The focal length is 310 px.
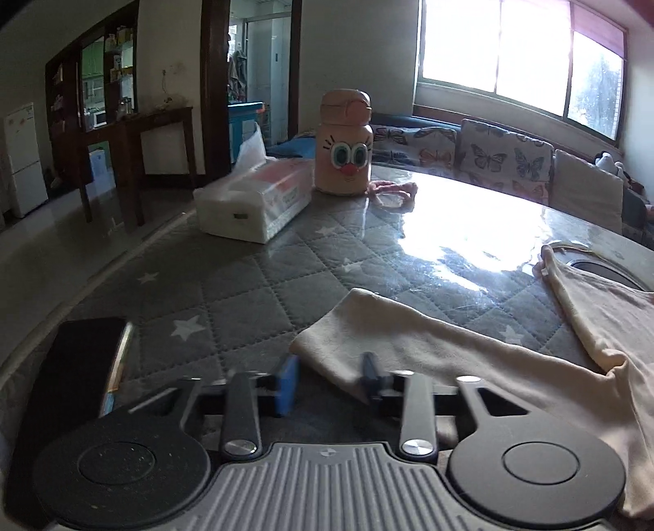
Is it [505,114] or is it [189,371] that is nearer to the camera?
[189,371]

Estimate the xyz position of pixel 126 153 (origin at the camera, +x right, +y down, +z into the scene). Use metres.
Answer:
(-1.419, -0.929, 1.623)

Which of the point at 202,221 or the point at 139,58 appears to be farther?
the point at 139,58

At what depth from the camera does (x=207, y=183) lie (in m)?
2.394

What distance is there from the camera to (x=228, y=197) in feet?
0.891

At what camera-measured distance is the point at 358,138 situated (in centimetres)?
36.8

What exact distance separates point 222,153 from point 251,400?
274.0 centimetres

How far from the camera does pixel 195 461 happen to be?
52 millimetres

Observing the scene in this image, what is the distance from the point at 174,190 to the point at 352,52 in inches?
76.10

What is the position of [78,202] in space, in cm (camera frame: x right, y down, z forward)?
(-284.6, -95.6, 245.9)

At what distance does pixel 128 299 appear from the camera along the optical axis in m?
0.216

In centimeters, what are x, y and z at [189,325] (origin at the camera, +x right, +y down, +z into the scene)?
(-9.9, 2.7, 19.8)

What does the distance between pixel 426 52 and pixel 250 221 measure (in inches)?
107.08

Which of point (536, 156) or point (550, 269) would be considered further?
point (536, 156)

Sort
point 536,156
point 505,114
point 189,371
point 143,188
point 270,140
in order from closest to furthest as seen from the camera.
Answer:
point 189,371 → point 536,156 → point 505,114 → point 143,188 → point 270,140

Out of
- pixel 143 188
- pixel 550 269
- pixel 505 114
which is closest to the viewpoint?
pixel 550 269

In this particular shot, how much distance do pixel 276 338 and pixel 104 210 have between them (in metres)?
2.969

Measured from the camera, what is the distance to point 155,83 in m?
1.924

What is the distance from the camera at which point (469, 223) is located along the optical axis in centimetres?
37.3

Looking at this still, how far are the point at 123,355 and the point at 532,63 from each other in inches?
122.96

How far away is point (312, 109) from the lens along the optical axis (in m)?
1.840

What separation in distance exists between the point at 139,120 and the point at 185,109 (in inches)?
18.99

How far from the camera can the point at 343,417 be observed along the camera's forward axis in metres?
0.149
